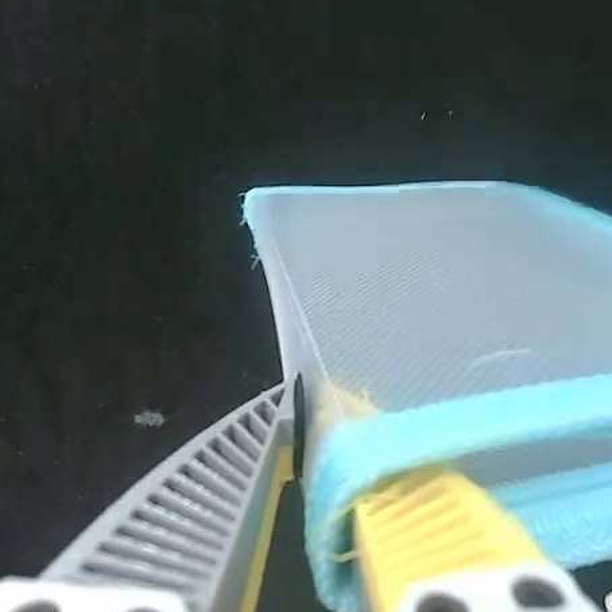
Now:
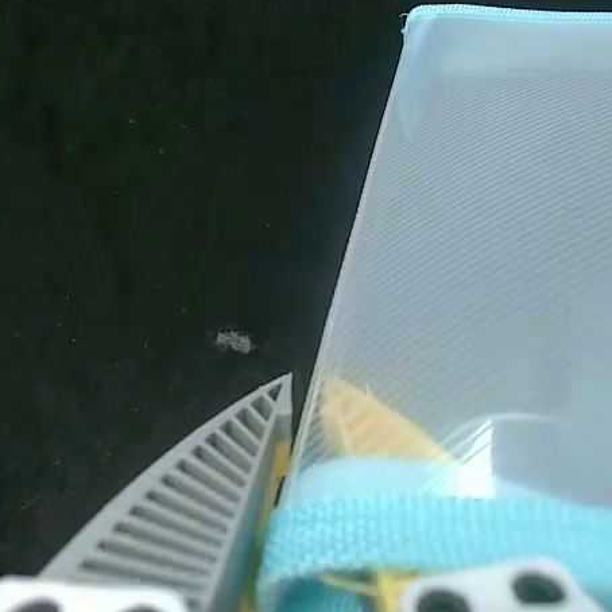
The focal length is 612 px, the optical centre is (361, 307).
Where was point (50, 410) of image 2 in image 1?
[9, 513]
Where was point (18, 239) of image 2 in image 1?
out of view
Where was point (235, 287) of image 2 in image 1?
[140, 374]
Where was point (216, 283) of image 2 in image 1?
[124, 374]
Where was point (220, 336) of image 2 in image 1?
[136, 417]
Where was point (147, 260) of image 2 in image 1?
[64, 371]
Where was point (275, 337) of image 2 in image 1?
[181, 405]
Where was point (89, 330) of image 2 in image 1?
[28, 439]
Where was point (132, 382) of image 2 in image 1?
[72, 472]
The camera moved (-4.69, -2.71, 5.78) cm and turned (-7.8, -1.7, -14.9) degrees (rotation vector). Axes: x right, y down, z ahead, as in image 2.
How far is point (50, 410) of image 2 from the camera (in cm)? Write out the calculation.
Same point in image 1: (9, 513)
Lens distortion: small
With the camera's turn undone = (9, 513) rotated by (7.8, 1.7, 14.9) degrees = (12, 332)
Parallax in y = 332 − 410 = -78 px
Pixels from centre = 332 − 307 = 25 px
Depth = (focal length × move down − pixels from centre × move ahead) ÷ parallax = (612 × (-2.71) − 25 × 5.78) ÷ (-78) = (-1658.52 − 144.5) ÷ (-78) = -1803.02 ÷ (-78) = 23.1 cm
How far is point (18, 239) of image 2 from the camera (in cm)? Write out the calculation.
Same point in image 1: out of view, so can't triangulate
Depth by eye ≈ 23.3 cm
